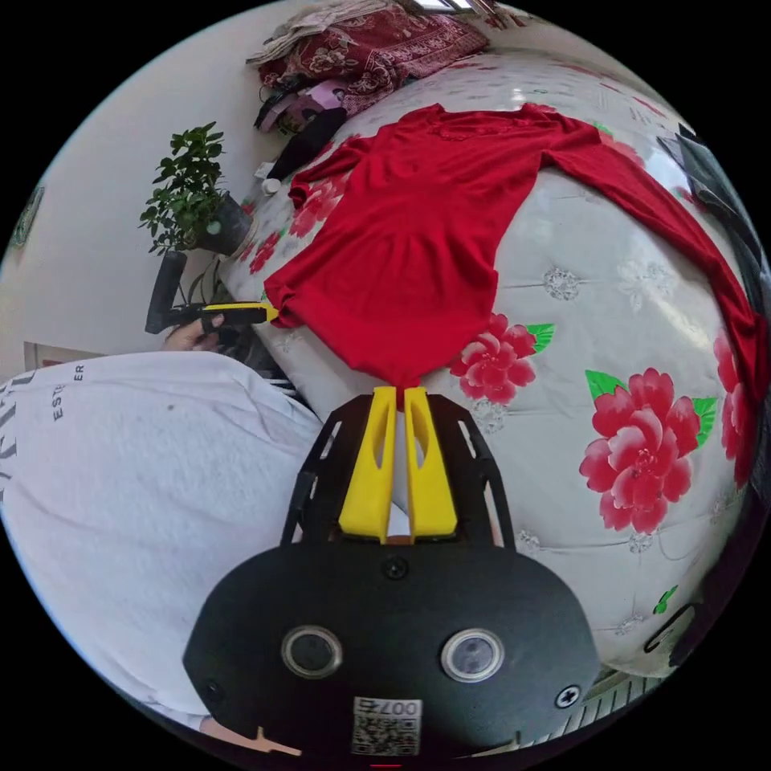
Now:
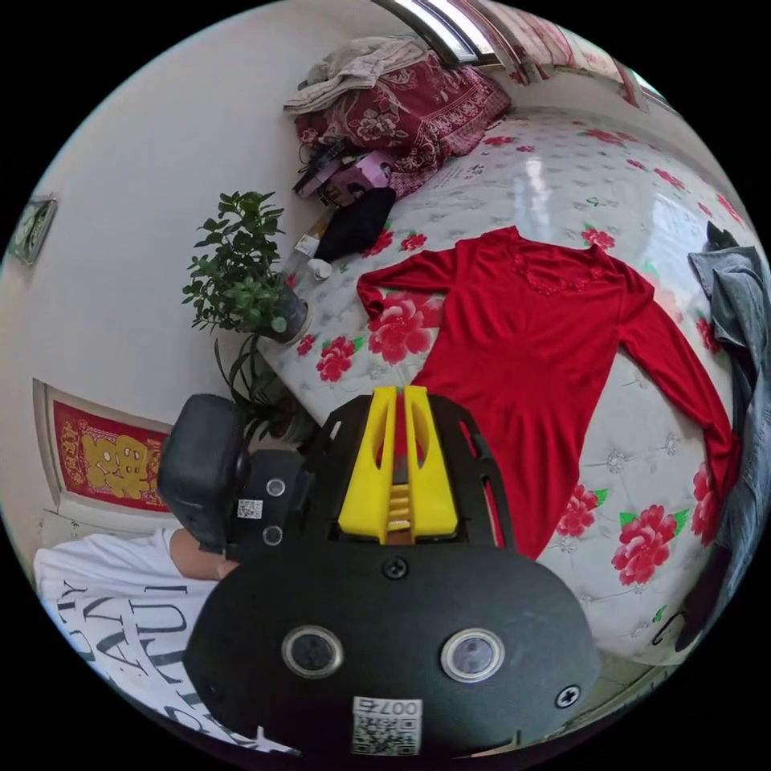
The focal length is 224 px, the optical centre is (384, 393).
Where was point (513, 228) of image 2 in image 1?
[437, 105]
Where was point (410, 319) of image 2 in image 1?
[326, 195]
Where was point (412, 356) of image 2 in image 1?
[318, 223]
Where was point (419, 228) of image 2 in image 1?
[357, 130]
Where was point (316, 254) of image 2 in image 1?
[269, 175]
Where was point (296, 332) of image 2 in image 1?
[240, 241]
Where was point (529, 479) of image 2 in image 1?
[417, 307]
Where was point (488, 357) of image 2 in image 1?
[383, 197]
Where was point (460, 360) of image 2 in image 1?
[356, 208]
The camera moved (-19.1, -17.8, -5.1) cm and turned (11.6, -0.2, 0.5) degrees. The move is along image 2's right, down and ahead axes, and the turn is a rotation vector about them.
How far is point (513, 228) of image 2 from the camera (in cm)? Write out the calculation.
Same point in image 1: (437, 105)
Lens distortion: too large to triangulate
Depth: about 38.9 cm
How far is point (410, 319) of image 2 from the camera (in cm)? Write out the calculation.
Same point in image 1: (326, 195)
Lens distortion: too large to triangulate
Depth: about 50.3 cm
